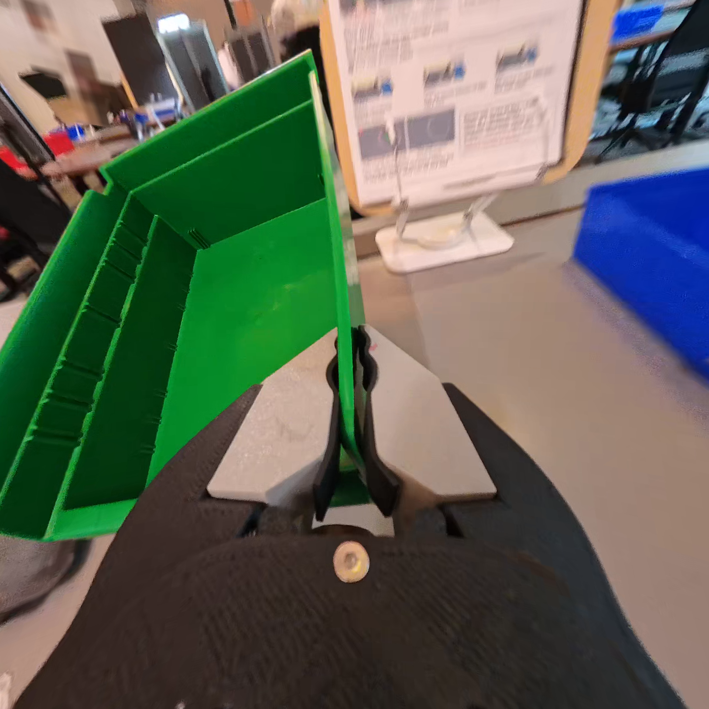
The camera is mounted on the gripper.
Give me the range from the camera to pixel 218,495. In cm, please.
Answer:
6.4 cm
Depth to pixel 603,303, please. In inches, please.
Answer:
15.9 in
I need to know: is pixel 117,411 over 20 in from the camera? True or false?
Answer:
false
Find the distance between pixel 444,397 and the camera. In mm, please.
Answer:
90 mm
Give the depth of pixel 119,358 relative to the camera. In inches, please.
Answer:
8.8 in
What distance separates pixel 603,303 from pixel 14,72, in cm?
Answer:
801.3 cm
